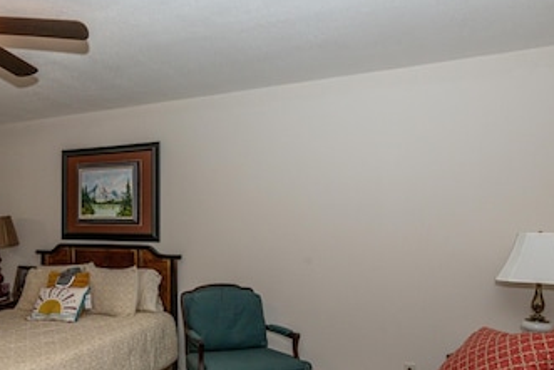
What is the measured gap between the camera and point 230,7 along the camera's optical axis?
248 centimetres

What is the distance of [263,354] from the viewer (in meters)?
3.29

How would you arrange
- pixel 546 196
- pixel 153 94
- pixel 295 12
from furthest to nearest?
1. pixel 153 94
2. pixel 546 196
3. pixel 295 12

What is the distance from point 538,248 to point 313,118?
1688 millimetres

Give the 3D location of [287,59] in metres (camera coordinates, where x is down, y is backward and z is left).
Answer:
(-0.81, -3.29, -0.03)

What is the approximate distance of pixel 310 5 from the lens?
253 centimetres

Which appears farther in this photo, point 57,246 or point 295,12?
point 57,246

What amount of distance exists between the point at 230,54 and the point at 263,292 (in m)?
1.85

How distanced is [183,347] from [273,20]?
2.79 m

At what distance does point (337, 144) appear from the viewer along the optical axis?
12.2 ft

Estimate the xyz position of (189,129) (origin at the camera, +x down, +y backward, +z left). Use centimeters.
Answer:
(-47, -410, 77)

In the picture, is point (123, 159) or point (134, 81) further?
point (123, 159)

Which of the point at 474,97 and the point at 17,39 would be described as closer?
the point at 17,39

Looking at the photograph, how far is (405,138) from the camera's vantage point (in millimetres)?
3582

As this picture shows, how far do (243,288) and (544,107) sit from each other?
2299 millimetres

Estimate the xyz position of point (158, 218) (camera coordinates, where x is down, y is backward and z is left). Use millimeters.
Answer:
(304, -4145, 1083)

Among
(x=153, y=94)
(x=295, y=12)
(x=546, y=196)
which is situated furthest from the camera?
(x=153, y=94)

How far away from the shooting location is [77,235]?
4.38 metres

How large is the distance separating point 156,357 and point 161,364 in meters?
0.11

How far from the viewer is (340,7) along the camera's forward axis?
2580 mm

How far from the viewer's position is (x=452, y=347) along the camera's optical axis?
11.1 ft

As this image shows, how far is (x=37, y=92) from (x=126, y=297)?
1838mm

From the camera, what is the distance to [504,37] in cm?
316
